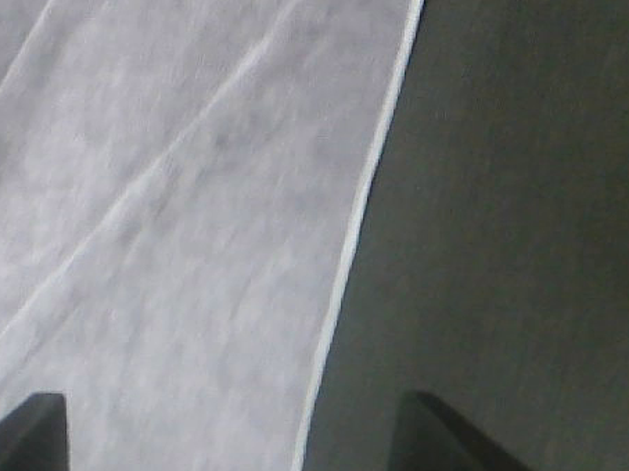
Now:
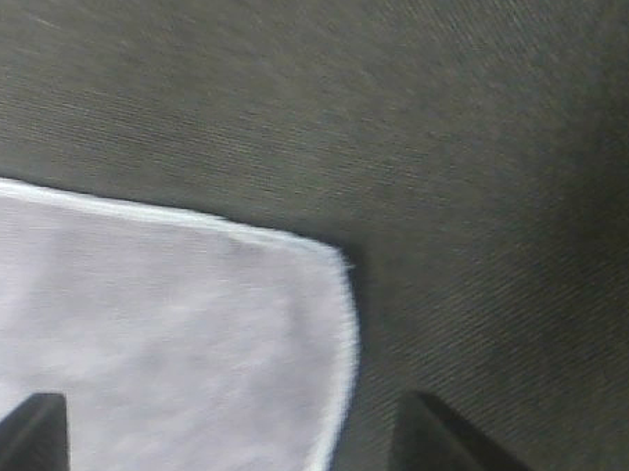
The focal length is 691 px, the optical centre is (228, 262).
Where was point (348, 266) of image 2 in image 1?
out of view
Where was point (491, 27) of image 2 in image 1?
out of view
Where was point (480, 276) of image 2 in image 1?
out of view
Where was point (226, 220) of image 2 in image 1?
out of view
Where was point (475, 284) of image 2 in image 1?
out of view
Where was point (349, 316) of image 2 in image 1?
out of view
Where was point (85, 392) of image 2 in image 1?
out of view
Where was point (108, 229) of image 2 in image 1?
out of view
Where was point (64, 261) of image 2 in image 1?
out of view
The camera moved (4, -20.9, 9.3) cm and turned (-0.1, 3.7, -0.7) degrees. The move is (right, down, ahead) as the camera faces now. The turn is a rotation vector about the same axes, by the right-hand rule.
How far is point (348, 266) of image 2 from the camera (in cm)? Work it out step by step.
In image 1: out of view, so can't triangulate
Depth ≈ 23.1 cm
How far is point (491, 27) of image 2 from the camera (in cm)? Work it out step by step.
In image 1: out of view, so can't triangulate
Depth ≈ 22.6 cm
